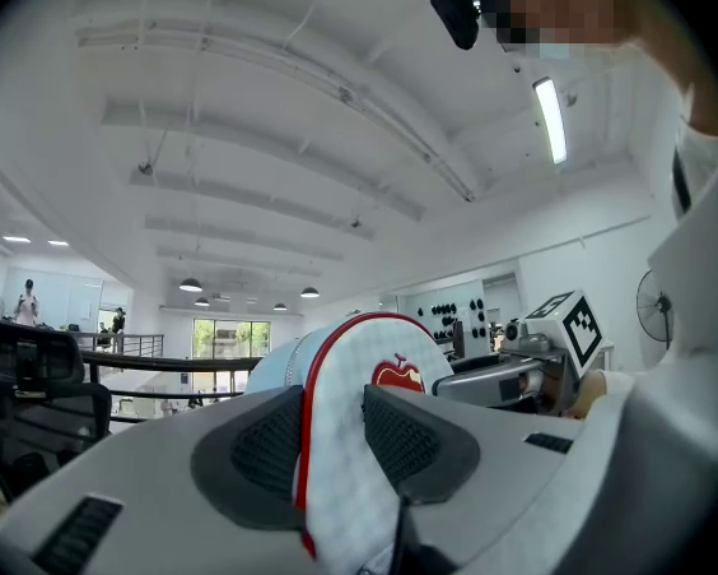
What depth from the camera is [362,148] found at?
2521mm

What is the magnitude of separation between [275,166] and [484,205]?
393.7 cm

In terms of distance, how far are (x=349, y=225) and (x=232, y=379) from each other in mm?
7952

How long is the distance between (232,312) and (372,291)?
18.337ft

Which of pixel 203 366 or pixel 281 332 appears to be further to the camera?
pixel 281 332

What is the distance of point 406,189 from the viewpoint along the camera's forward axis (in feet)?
11.43

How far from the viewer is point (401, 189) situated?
3.50 m

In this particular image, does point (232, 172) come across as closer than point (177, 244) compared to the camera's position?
Yes

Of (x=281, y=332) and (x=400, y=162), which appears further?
(x=281, y=332)

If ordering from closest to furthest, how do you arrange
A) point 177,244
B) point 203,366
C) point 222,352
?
point 203,366, point 177,244, point 222,352

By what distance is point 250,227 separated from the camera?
4.38 m

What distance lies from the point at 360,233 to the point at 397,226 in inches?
39.60

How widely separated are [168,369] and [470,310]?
6112mm

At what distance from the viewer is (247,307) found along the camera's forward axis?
7091 mm

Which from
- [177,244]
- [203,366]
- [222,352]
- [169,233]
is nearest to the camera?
[203,366]

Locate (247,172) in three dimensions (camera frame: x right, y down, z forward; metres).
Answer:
(-1.920, -2.048, 2.774)

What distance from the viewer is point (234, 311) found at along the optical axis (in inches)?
262.04

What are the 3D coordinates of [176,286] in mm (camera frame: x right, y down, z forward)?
(-7148, -81, 5683)

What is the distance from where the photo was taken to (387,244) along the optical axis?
5.34 metres

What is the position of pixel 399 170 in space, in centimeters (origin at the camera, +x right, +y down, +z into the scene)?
(70.7, -198.7, 298.0)

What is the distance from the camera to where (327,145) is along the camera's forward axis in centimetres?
243.6

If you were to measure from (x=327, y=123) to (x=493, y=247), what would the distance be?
3.44m

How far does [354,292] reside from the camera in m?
6.28
